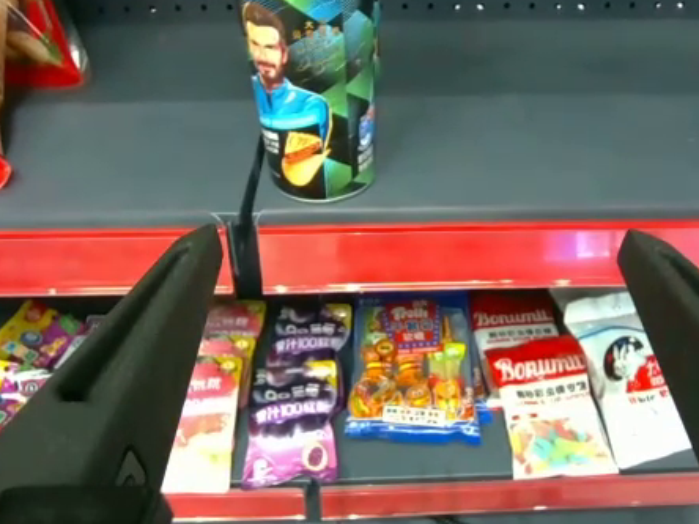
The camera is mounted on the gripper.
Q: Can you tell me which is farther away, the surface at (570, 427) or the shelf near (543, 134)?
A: the surface at (570, 427)
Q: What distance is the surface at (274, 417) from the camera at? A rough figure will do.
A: 65 centimetres
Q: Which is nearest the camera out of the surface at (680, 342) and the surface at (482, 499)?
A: the surface at (680, 342)
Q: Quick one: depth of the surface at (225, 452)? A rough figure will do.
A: 63 centimetres
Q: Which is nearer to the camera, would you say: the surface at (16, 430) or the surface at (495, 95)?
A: the surface at (16, 430)
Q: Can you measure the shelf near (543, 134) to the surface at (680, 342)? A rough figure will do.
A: 29 centimetres
